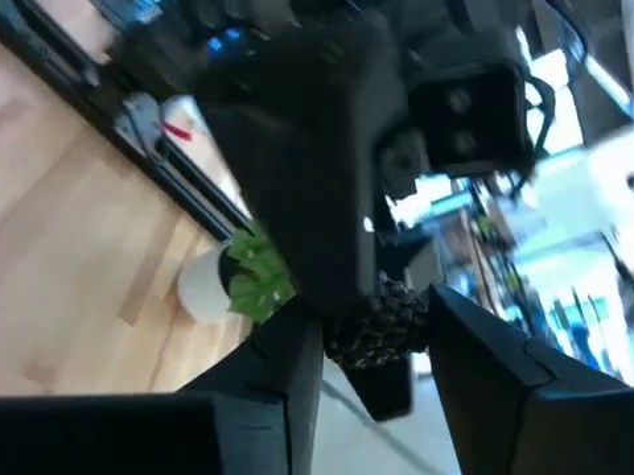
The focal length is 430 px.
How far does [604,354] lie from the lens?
13.214 ft

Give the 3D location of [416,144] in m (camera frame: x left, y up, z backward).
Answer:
(-0.041, 0.039, -0.176)

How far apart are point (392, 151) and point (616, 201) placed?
511.2 cm

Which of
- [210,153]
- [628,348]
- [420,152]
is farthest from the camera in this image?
[628,348]

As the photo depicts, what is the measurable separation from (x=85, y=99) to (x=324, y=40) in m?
0.519

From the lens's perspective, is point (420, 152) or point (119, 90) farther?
point (119, 90)

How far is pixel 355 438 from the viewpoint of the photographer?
2.443 meters

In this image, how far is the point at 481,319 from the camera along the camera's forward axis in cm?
8.2

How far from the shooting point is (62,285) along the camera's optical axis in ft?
1.467

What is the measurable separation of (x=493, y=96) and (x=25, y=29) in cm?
53.8

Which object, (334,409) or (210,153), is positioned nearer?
(210,153)

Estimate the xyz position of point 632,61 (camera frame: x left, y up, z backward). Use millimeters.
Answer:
(-3107, 1739, -4005)

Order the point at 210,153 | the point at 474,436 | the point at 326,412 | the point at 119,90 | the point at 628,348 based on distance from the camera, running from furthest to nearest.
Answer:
1. the point at 628,348
2. the point at 326,412
3. the point at 210,153
4. the point at 119,90
5. the point at 474,436

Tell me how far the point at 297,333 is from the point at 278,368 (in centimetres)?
1.3

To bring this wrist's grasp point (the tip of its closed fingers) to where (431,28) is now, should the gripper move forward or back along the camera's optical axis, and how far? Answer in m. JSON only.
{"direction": "forward", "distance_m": 0.085}

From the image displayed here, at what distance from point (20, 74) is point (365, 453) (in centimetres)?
250.8

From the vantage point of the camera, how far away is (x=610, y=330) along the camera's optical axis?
157.80 inches

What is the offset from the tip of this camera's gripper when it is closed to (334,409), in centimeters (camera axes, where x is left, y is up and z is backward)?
(-8.5, -92.8, -225.8)

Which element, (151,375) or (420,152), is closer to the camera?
(420,152)

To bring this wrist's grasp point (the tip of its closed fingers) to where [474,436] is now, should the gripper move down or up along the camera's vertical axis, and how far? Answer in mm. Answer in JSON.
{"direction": "down", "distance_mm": 18}

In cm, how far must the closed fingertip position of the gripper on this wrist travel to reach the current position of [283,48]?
7.4

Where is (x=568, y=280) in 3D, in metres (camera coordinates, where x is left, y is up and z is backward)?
(-2.524, -0.429, -4.149)

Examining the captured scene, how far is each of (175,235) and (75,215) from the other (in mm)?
141

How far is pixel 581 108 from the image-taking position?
428.5 centimetres

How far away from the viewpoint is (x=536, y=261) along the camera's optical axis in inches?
167.03

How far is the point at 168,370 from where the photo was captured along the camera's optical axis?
51.8cm

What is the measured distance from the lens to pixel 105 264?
0.497m
